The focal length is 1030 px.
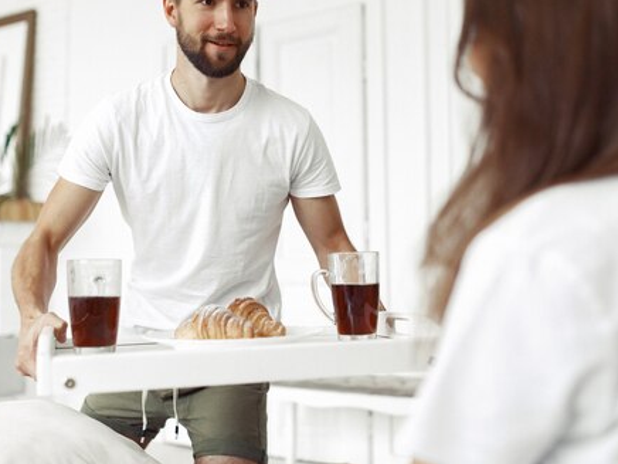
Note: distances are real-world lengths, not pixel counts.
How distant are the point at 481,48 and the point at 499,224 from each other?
0.15 meters

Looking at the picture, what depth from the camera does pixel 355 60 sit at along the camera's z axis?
4.31 m

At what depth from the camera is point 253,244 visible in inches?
87.1

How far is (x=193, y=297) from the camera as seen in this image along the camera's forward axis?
7.10ft

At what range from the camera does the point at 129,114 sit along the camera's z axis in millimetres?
2197

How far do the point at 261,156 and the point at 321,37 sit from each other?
231cm

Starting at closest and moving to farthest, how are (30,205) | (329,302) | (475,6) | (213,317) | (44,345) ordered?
(475,6)
(44,345)
(213,317)
(329,302)
(30,205)

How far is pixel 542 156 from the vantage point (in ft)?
2.40

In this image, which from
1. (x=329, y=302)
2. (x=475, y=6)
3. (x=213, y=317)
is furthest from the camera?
(x=329, y=302)

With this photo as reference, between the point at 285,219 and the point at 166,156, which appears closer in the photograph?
the point at 166,156

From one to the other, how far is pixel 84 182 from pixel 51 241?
14cm

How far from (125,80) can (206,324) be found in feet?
12.6

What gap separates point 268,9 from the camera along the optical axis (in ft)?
15.1

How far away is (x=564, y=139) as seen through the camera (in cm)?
72

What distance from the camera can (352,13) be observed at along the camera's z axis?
4.30 metres

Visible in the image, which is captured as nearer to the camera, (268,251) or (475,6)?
(475,6)

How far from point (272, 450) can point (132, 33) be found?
7.04 ft

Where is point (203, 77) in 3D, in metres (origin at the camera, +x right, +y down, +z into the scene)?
(-0.22, -0.33, 2.18)

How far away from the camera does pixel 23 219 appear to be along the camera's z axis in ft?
17.0

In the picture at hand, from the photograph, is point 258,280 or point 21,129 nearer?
point 258,280

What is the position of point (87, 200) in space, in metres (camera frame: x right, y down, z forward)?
(-0.47, -0.07, 2.19)

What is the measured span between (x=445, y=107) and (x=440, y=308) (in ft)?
10.9

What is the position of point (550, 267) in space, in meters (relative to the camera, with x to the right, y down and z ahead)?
(0.15, 0.02, 0.65)
